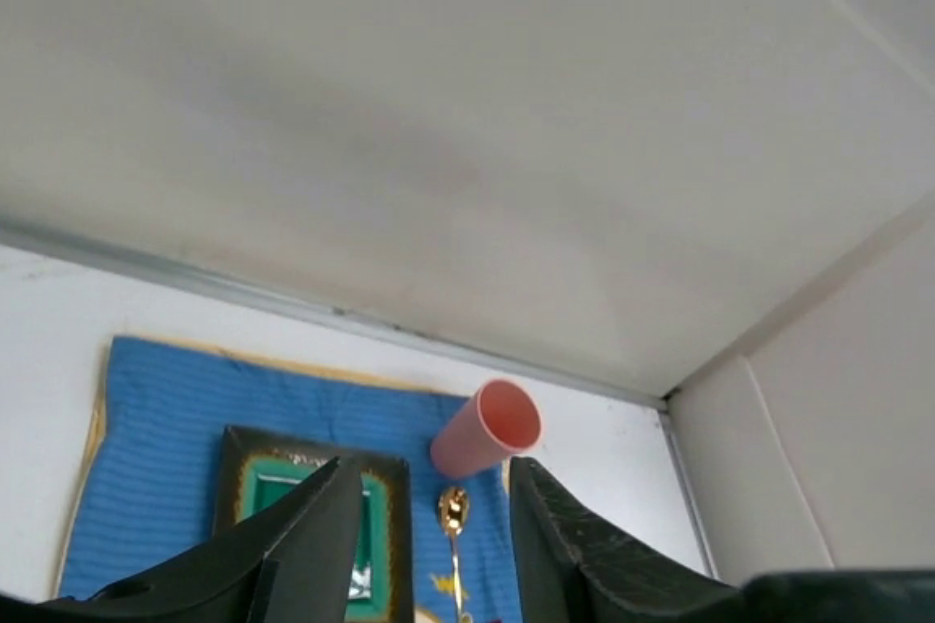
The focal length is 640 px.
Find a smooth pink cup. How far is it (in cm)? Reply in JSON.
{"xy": [481, 430], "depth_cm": 67.5}
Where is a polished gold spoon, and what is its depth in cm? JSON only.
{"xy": [453, 506], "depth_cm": 73.6}
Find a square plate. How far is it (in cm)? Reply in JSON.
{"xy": [265, 463], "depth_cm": 64.2}
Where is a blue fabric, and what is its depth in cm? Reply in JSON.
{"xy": [171, 398], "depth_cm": 62.9}
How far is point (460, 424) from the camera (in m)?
0.708
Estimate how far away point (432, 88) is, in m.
0.586
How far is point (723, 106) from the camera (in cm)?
64.3
